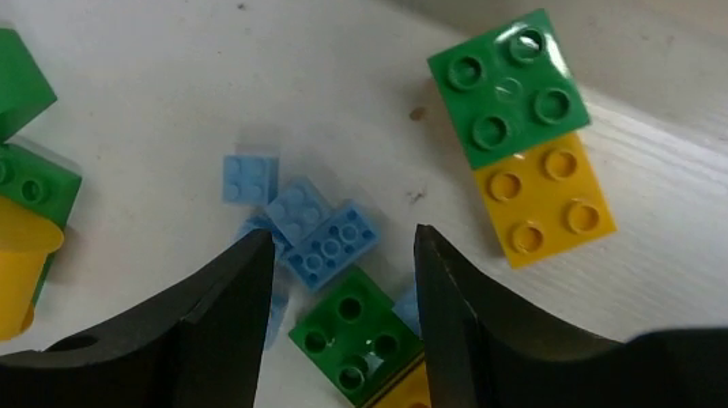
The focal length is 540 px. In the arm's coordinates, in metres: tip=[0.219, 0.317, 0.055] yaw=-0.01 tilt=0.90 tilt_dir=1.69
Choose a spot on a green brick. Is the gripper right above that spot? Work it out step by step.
Green brick: pixel (505, 85)
Going straight down, the gripper lands at: (359, 230)
Gap right in the picture ≈ 0.043 m
Gap up in the picture ≈ 0.039 m
Picture right, in the arm's axes = (cos(yaw), sin(yaw)) = (cos(-0.01), sin(-0.01)) = (1.000, -0.010)
Picture up, in the arm's axes = (-sin(yaw), cos(yaw)) = (0.010, 1.000)
Move = gap right × picture right + gap up × picture up = 0.043 × (1.000, -0.010) + 0.039 × (0.010, 1.000) = (0.043, 0.039) m
Goal = tip + move = (0.219, 0.317) + (0.043, 0.039) = (0.262, 0.356) m
Distance to move = √(0.043² + 0.039²) = 0.058 m
Lined up (within 0.02 m)? 0.058 ≥ 0.02, so no
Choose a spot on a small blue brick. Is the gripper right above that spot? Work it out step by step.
Small blue brick: pixel (349, 234)
Going straight down, the gripper lands at: (359, 230)
Gap right in the picture ≈ -0.004 m
Gap up in the picture ≈ -0.002 m
Picture right, in the arm's axes = (cos(yaw), sin(yaw)) = (cos(-0.01), sin(-0.01)) = (1.000, -0.010)
Picture up, in the arm's axes = (-sin(yaw), cos(yaw)) = (0.010, 1.000)
Move = gap right × picture right + gap up × picture up = -0.004 × (1.000, -0.010) + (-0.002) × (0.010, 1.000) = (-0.004, -0.002) m
Goal = tip + move = (0.219, 0.317) + (-0.004, -0.002) = (0.215, 0.315) m
Distance to move = √((-0.004)² + (-0.002)²) = 0.004 m
Lined up (within 0.02 m)? 0.004 < 0.02, so yes
